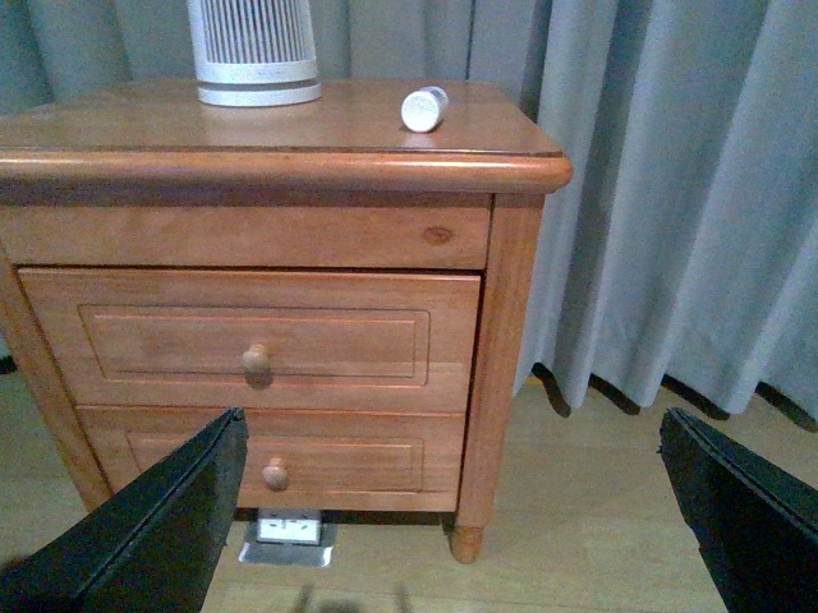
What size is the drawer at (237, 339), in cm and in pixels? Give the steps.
Physical size ≈ 37.4 cm
Edges: (45, 335), (472, 344)
Apparent size = √((472 - 45)² + (344 - 335)²) = 427 px
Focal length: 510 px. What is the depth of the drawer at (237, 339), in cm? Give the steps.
Distance = focal length × physical size / apparent size = 510 × 37.4 / 427 = 44.7 cm
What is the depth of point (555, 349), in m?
0.882
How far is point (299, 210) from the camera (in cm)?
37.8
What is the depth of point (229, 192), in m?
0.370
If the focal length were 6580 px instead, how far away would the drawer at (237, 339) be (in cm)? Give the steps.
Distance = focal length × physical size / apparent size = 6580 × 37.4 / 427 = 576.3 cm
